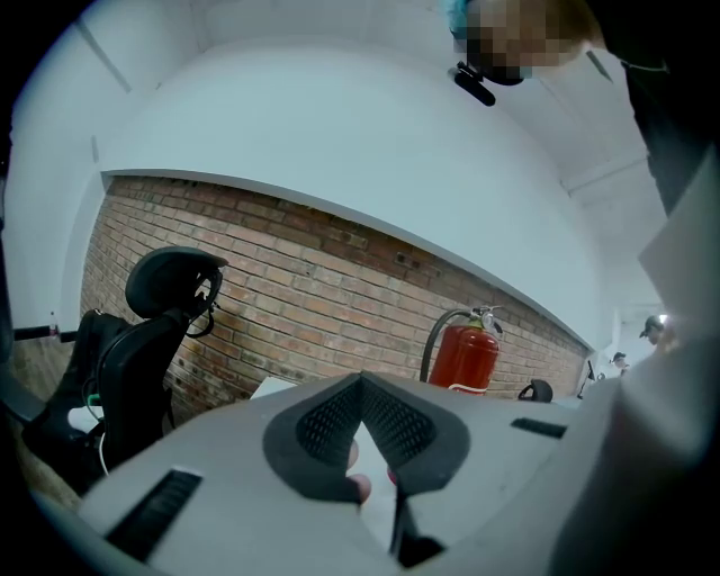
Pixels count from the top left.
- What's the z-distance of the surface at (402,205) from the camera?
- 22.0 in
- Which one is closer up, the surface at (479,345) or the surface at (338,163)?
- the surface at (479,345)
- Camera distance of the surface at (240,201)?
- 23.9 in
